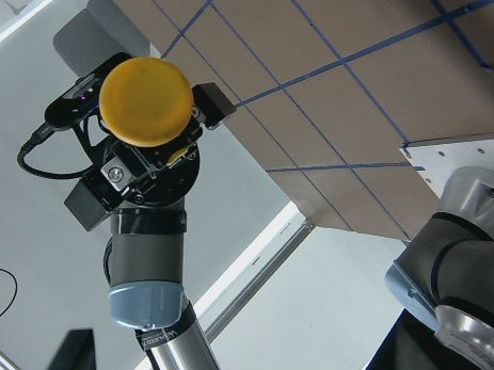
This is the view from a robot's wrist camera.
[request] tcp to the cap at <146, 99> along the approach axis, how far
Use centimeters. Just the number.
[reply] 12.8
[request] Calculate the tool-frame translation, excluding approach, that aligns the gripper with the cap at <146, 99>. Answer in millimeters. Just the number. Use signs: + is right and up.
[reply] -46, 77
